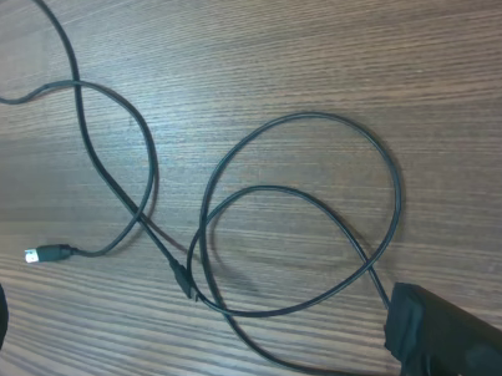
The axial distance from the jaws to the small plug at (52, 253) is 22.8 centimetres.
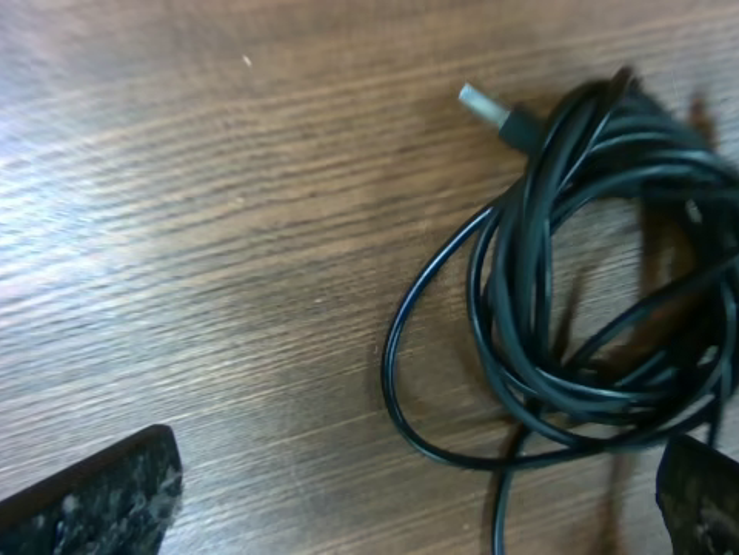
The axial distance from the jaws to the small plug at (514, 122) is 6.0 centimetres.
